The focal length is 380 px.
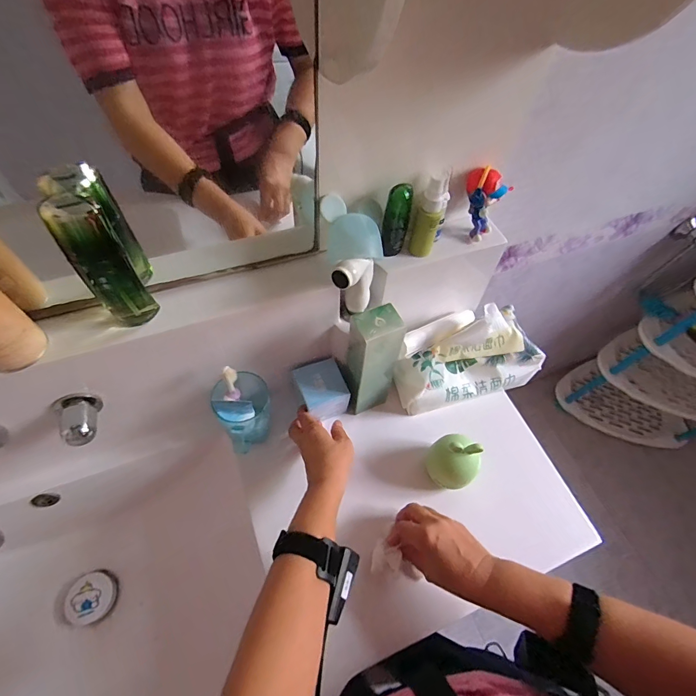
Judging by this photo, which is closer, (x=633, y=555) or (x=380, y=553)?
(x=380, y=553)

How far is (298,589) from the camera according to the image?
1.080 feet

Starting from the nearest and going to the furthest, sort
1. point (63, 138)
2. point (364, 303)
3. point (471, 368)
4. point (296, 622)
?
point (296, 622) < point (364, 303) < point (471, 368) < point (63, 138)

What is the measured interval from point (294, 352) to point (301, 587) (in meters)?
0.288

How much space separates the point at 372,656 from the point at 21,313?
1.663ft

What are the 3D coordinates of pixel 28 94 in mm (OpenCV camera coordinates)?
(-1230, -975, 1469)

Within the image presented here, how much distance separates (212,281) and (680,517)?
1.837 metres

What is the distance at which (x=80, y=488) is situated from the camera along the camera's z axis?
54.5 centimetres

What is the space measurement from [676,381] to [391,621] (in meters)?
1.321

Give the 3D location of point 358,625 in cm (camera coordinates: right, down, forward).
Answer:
(1.2, 32.1, 44.2)

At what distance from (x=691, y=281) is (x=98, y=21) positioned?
4.506ft

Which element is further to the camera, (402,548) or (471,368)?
(471,368)

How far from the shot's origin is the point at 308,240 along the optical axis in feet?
1.533

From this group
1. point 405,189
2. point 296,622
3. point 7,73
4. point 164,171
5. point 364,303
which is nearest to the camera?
point 296,622

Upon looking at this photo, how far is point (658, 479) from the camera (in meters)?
1.475

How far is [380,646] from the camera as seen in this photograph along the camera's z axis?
432mm

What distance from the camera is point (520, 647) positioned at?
38.7cm

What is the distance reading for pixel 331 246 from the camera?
1.406 feet

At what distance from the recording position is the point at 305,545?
0.361m

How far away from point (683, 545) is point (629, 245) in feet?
4.064

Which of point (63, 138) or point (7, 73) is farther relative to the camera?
point (63, 138)

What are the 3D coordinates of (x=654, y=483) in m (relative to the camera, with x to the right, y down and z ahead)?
(1.172, 0.518, 1.459)

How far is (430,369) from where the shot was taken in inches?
21.05
